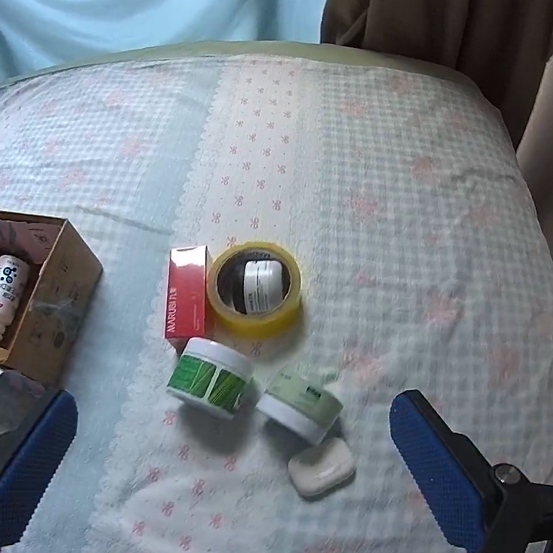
[request] As the camera sees it, on which side, left or right, is the white bottle @ column 2, row 298 free to be touched without a sideways swipe also catching the yellow tape roll?
1. right
2. left
[reply] 2.
[request] From the camera's angle, does the yellow tape roll head right if it's pushed at the white bottle @ column 2, row 298?
1. no
2. yes
[reply] 1.
[request] Would panning the wrist camera slightly right bring the red carton @ column 187, row 262 nearer the image centre?
1. no
2. yes
[reply] 1.
